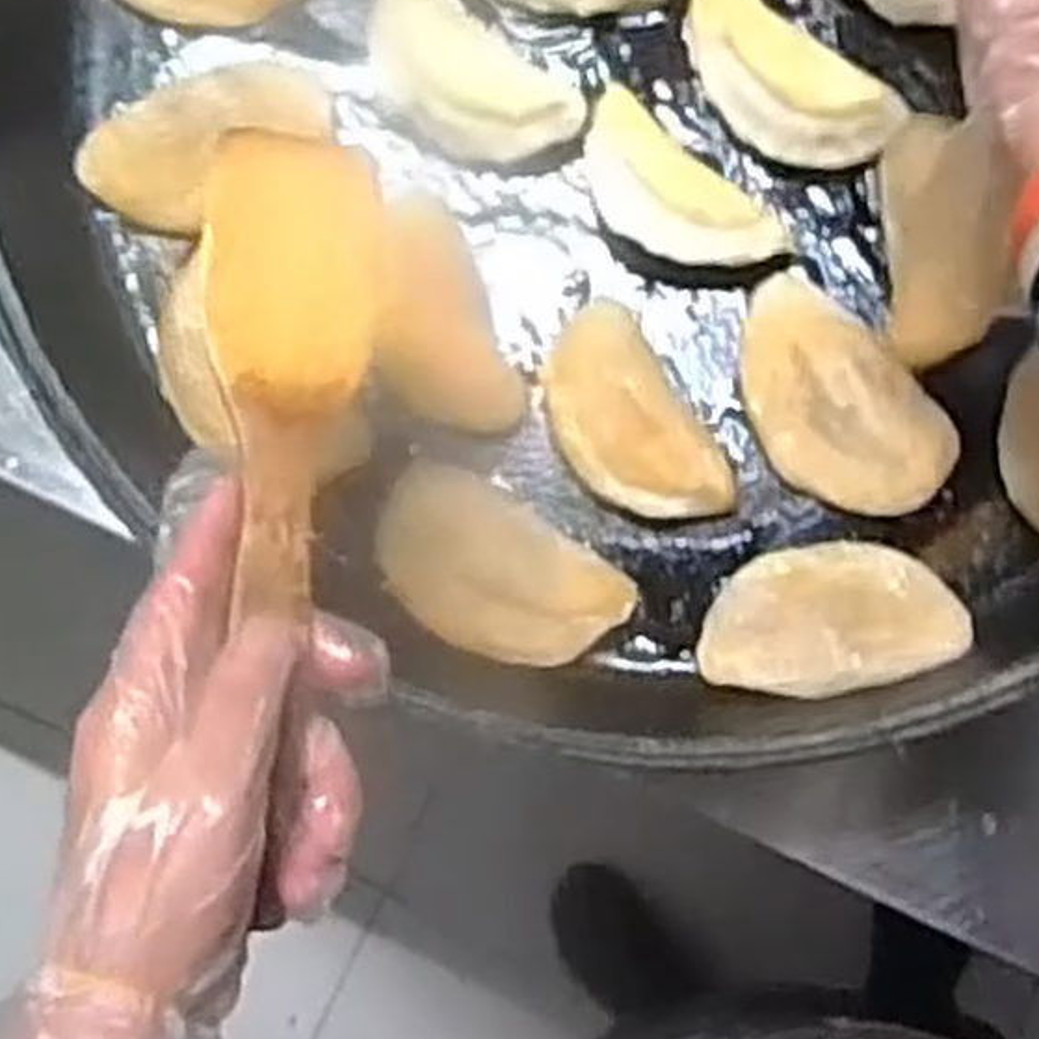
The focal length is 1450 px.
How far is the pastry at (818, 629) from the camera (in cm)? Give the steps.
Edges: (695, 660), (971, 615)
Actual size ≈ 10.7 cm
Size in pixels = √((971 − 695)² + (660 − 615)²) = 280 px
Distance = focal length × actual size / size in pixels = 1450 × 10.7 / 280 = 55.4 cm
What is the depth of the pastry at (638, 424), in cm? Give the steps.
Edges: (579, 309), (717, 516)
Actual size ≈ 9.6 cm
Size in pixels = √((717 − 579)² + (516 − 309)²) = 249 px
Distance = focal length × actual size / size in pixels = 1450 × 9.6 / 249 = 55.9 cm
